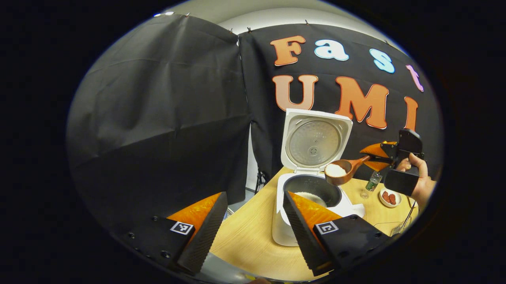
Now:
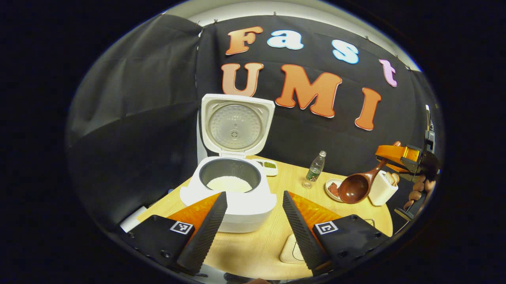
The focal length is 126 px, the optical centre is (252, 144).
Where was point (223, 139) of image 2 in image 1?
[302, 156]
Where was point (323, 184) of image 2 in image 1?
[377, 194]
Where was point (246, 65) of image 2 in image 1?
[299, 77]
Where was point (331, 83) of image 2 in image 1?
[381, 94]
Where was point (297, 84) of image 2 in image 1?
[353, 97]
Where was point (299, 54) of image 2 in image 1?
[347, 65]
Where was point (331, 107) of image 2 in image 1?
[383, 118]
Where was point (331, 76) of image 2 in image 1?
[380, 87]
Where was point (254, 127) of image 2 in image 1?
[333, 143]
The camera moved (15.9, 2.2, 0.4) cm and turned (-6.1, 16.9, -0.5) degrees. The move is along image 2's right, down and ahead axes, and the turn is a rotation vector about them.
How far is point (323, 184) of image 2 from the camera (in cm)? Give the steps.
Same point in image 1: (377, 194)
Lens distortion: too large to triangulate
Depth by eye ≈ 59.1 cm
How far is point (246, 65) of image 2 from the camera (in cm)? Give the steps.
Same point in image 1: (299, 77)
Lens distortion: too large to triangulate
Depth by eye ≈ 71.4 cm
